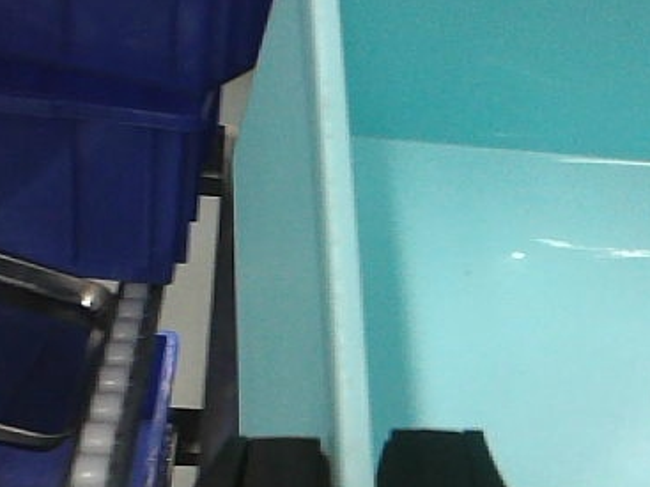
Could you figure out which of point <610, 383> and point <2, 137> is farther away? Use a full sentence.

Between point <610, 383> and point <2, 137>, the object deeper in the scene is point <2, 137>.

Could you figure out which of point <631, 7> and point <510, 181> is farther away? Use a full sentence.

Between point <631, 7> and point <510, 181>, the object deeper in the scene is point <510, 181>.

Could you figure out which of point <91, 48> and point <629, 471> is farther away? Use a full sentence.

Between point <91, 48> and point <629, 471>, the object deeper in the scene is point <91, 48>.

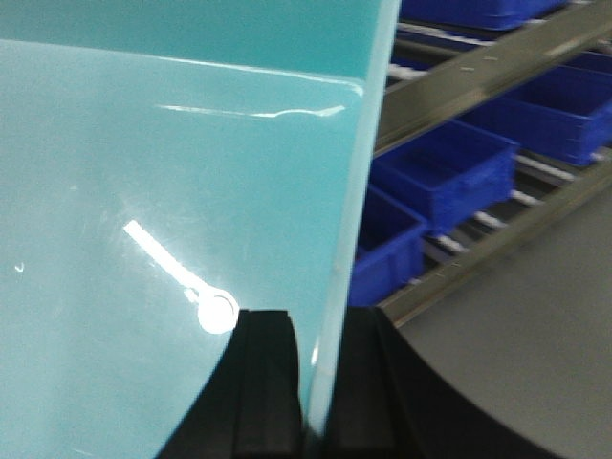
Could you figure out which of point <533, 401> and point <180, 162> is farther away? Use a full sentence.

Between point <533, 401> and point <180, 162>, the object deeper in the scene is point <533, 401>.

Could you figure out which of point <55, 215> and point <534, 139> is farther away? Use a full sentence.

Between point <55, 215> and point <534, 139>, the object deeper in the scene is point <534, 139>.

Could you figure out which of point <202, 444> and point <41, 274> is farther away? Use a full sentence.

Between point <202, 444> and point <41, 274>, the object deeper in the scene is point <41, 274>.

